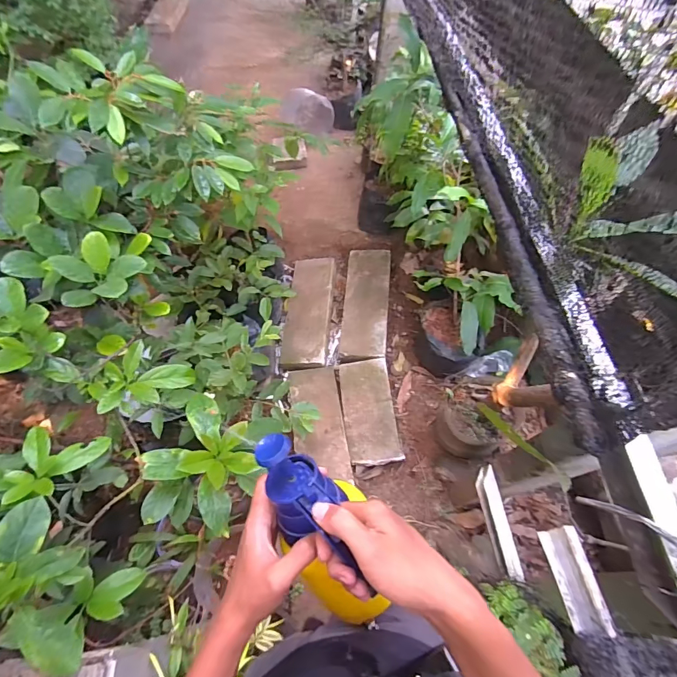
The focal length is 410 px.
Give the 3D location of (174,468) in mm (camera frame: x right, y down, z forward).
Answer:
(-295, 235, 740)

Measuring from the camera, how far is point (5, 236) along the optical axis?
36.51 inches

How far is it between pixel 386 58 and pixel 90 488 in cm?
198.1

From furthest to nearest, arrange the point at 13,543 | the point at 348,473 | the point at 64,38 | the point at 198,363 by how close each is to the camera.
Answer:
the point at 64,38, the point at 348,473, the point at 198,363, the point at 13,543

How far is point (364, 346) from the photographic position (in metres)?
1.78

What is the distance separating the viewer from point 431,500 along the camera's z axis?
1444 millimetres

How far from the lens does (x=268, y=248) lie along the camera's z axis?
70.17 inches

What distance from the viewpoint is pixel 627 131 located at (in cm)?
33.4

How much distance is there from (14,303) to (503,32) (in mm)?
979

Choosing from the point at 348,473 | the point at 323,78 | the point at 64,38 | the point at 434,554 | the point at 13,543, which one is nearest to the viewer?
the point at 434,554

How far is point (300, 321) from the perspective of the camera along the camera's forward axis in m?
1.80

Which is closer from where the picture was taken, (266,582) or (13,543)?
(266,582)

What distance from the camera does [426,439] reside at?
157.1 cm

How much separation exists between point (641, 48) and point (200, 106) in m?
1.07

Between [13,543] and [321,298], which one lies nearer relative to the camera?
[13,543]

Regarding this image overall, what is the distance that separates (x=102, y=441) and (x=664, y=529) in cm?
91.5

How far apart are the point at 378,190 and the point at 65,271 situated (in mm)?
1459

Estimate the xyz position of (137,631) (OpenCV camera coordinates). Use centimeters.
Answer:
(-53.5, 78.2, 109.6)

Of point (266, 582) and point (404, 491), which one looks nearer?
point (266, 582)

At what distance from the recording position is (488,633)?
0.30 m

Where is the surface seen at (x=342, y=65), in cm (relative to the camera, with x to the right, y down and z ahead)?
(2.0, -152.6, 229.2)

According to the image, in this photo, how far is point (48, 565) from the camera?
63.3 centimetres

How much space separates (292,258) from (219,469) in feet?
4.65
